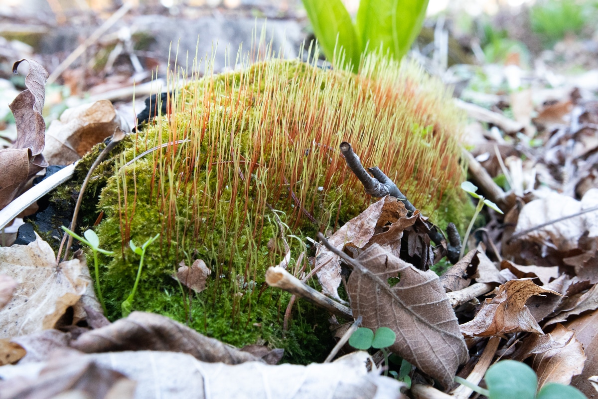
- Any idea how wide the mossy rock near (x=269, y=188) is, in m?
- 0.188 m
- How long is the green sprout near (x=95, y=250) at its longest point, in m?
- 0.033 m
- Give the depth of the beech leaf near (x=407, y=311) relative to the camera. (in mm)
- 194 mm
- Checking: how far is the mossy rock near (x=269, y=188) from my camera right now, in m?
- 0.222 m
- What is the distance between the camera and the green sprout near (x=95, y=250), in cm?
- 17.9 cm
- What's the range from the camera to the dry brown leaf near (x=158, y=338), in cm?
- 15.8 cm
